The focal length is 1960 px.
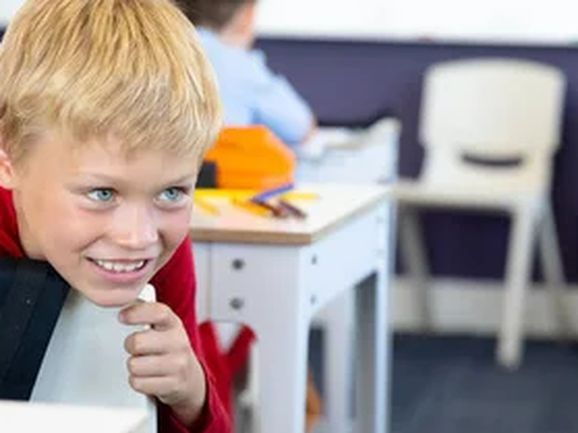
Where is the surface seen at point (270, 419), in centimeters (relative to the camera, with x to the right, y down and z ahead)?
(-2, 25, 243)

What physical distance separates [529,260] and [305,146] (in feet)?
7.55

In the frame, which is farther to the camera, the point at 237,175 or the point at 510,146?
the point at 510,146

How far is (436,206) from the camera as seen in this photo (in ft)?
20.0

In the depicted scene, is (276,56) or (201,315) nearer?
(201,315)

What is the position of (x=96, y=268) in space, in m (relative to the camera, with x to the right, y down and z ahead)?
(-0.16, 0.04, 1.64)

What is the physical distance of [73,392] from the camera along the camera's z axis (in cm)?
159

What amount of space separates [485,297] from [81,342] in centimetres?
476

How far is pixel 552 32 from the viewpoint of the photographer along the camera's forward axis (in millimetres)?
6023

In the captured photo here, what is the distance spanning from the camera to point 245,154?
9.34 feet

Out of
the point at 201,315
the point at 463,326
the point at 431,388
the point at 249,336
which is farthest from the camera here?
the point at 463,326

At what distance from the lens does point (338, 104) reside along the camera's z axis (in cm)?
631

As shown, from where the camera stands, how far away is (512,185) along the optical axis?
5941mm

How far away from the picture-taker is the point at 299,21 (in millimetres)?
6154

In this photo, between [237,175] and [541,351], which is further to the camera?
[541,351]

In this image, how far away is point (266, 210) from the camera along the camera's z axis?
8.50ft

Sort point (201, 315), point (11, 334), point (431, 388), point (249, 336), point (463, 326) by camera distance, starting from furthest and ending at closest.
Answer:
point (463, 326) > point (431, 388) > point (249, 336) > point (201, 315) > point (11, 334)

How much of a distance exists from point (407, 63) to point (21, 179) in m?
4.62

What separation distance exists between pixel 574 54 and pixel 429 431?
1.82 m

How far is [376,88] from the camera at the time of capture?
6314 millimetres

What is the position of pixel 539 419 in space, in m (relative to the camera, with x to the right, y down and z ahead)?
(0.62, 0.51, 4.92)

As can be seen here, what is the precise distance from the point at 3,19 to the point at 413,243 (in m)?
1.51

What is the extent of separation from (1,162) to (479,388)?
3.69 meters
